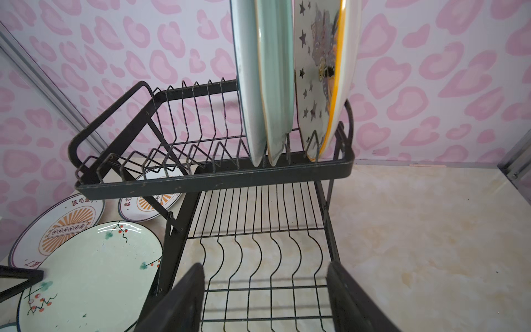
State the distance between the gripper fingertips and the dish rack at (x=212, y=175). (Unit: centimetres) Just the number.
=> 9.3
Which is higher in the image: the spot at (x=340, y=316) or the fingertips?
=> the fingertips
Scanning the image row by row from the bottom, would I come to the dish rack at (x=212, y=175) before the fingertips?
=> no
